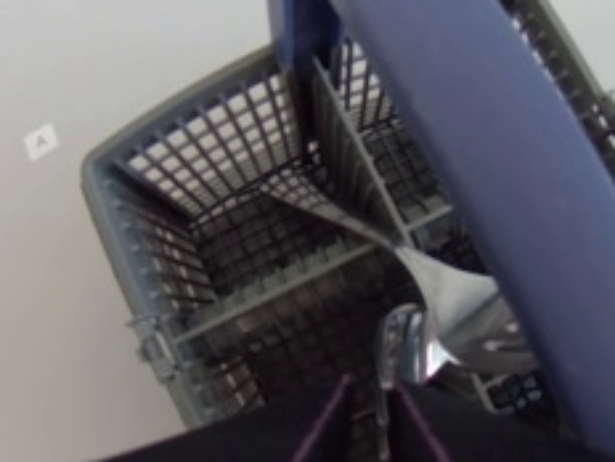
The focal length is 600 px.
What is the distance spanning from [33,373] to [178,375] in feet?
0.526

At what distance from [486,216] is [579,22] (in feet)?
0.927

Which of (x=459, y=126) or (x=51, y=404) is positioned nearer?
(x=459, y=126)

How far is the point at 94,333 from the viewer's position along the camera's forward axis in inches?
10.89

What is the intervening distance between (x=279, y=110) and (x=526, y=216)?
0.505 ft

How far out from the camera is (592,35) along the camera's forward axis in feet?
0.938

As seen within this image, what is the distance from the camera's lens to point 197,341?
0.568 feet

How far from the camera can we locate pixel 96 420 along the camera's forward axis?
27.1 centimetres

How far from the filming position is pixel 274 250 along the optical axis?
271 mm

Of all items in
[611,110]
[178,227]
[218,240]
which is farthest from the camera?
[218,240]

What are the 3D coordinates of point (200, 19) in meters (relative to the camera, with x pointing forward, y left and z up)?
(0.296, 0.057, 0.109)

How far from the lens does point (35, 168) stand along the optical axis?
0.289 meters

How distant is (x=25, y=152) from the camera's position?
291mm

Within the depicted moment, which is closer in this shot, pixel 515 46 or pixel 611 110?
pixel 515 46

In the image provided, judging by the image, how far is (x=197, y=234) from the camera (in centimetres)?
27.0

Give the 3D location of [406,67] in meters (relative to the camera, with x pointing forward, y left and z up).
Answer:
(0.065, -0.011, 0.018)

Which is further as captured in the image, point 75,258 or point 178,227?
point 75,258

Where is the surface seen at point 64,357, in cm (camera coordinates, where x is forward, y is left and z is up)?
(27.6, 12.1, -6.1)

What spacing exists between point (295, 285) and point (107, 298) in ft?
0.472

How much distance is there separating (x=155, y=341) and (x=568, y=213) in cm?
12.4

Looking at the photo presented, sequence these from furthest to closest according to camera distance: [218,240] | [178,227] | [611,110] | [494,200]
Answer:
[218,240], [178,227], [611,110], [494,200]

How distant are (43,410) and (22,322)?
0.045m

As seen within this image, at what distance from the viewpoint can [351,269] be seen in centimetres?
17.9
